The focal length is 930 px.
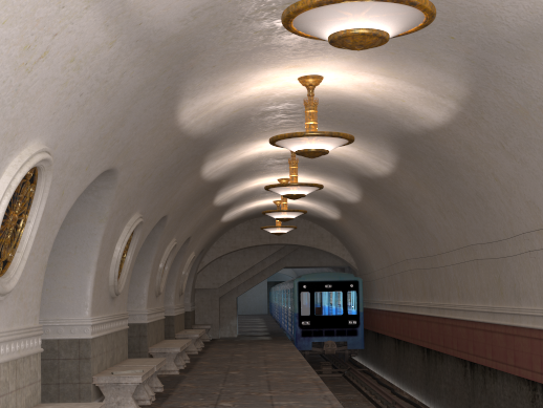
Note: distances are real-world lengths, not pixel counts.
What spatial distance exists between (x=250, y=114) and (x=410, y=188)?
435 cm

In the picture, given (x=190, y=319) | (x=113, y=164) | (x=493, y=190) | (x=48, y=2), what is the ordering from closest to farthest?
1. (x=48, y=2)
2. (x=113, y=164)
3. (x=493, y=190)
4. (x=190, y=319)

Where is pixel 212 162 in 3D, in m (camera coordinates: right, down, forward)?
(-0.96, -0.68, 15.09)

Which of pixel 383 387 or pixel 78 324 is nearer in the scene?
pixel 78 324

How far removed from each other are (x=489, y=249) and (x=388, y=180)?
3.52 meters

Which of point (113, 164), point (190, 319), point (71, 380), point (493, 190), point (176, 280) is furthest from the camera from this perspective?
point (190, 319)

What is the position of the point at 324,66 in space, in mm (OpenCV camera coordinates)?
(595, -1539, 10496)

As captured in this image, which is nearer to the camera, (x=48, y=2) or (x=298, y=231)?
(x=48, y=2)

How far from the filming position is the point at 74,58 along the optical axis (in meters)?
6.57

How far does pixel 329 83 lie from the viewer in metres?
11.3

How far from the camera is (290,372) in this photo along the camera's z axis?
56.5 feet

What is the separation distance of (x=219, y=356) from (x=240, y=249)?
830cm

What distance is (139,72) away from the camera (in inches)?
319

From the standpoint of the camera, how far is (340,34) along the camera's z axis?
19.5 feet

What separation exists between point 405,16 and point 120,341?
9.05 metres

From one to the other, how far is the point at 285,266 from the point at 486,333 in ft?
61.0

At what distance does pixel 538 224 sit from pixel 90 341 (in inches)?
219

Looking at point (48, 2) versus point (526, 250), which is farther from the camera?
point (526, 250)

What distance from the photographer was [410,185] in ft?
51.6

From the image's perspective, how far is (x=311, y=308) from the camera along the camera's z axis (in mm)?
28789

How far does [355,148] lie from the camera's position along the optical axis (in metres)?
15.4

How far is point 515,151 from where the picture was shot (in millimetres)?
10338

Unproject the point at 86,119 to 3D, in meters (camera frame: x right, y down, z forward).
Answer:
(-1.56, -0.71, 7.87)
